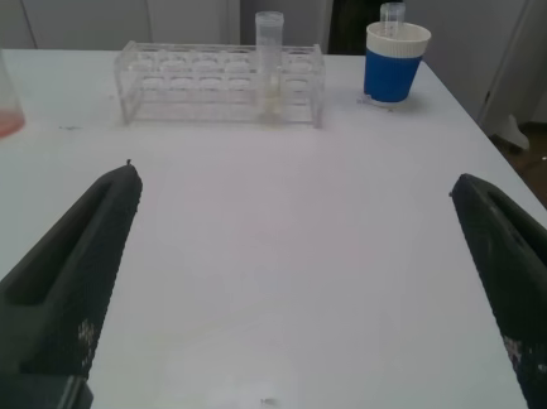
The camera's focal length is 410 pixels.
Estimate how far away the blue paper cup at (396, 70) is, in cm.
51.2
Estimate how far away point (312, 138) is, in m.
0.47
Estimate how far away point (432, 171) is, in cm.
42.8
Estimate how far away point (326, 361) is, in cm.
26.4
